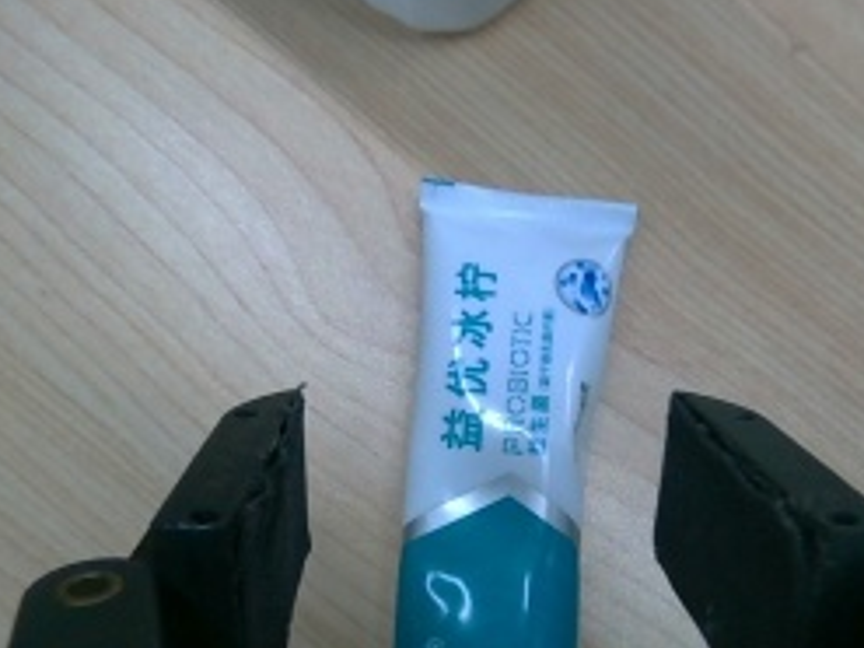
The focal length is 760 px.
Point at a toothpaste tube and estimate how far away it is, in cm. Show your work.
Pixel: (526, 250)
Edges: (408, 498), (579, 509)
Apparent size = sqrt((579 - 408)^2 + (509 - 498)^2) = 171 px
True size: about 3.2 cm
Distance from the camera = focal length * true size / apparent size = 760 * 3.2 / 171 = 14.2 cm
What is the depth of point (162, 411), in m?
0.162
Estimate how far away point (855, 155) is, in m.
0.172
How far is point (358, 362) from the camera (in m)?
0.164
